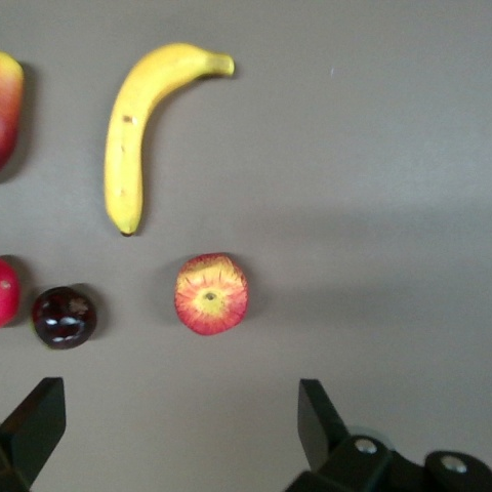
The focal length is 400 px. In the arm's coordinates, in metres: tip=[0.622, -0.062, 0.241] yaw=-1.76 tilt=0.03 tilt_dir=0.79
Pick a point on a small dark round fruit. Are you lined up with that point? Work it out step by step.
Small dark round fruit: pixel (65, 318)
Going straight down, the gripper lands at: (200, 307)
Gap right in the picture ≈ -0.125 m
Gap up in the picture ≈ -0.012 m
Picture right, in the arm's axes = (cos(yaw), sin(yaw)) = (cos(-1.76), sin(-1.76)) = (-0.188, -0.982)
Picture up, in the arm's axes = (-sin(yaw), cos(yaw)) = (0.982, -0.188)
Move = gap right * picture right + gap up * picture up = -0.125 * (-0.188, -0.982) + (-0.012) * (0.982, -0.188) = (0.012, 0.125) m
New position = tip + move = (0.622, -0.062) + (0.012, 0.125) = (0.634, 0.063) m
Distance to move = sqrt(0.012^2 + 0.125^2) = 0.126 m
Lined up (within 0.02 m)? 0.126 >= 0.02, so no
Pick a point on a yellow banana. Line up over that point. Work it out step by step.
Yellow banana: pixel (169, 67)
Going straight down, the gripper lands at: (200, 307)
Gap right in the picture ≈ -0.023 m
Gap up in the picture ≈ 0.211 m
Picture right, in the arm's axes = (cos(yaw), sin(yaw)) = (cos(-1.76), sin(-1.76)) = (-0.188, -0.982)
Picture up, in the arm's axes = (-sin(yaw), cos(yaw)) = (0.982, -0.188)
Move = gap right * picture right + gap up * picture up = -0.023 * (-0.188, -0.982) + 0.211 * (0.982, -0.188) = (0.212, -0.017) m
New position = tip + move = (0.622, -0.062) + (0.212, -0.017) = (0.834, -0.079) m
Distance to move = sqrt(0.212^2 + (-0.017)^2) = 0.213 m
Lined up before the move (within 0.02 m)? 0.213 >= 0.02, so no
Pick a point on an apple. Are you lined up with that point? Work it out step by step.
Apple: pixel (210, 284)
Going straight down, the gripper lands at: (200, 307)
Gap right in the picture ≈ 0.009 m
Gap up in the picture ≈ 0.020 m
Picture right, in the arm's axes = (cos(yaw), sin(yaw)) = (cos(-1.76), sin(-1.76)) = (-0.188, -0.982)
Picture up, in the arm's axes = (-sin(yaw), cos(yaw)) = (0.982, -0.188)
Move = gap right * picture right + gap up * picture up = 0.009 * (-0.188, -0.982) + 0.020 * (0.982, -0.188) = (0.018, -0.013) m
New position = tip + move = (0.622, -0.062) + (0.018, -0.013) = (0.640, -0.075) m
Distance to move = sqrt(0.018^2 + (-0.013)^2) = 0.022 m
Lined up (within 0.02 m)? 0.022 >= 0.02, so no
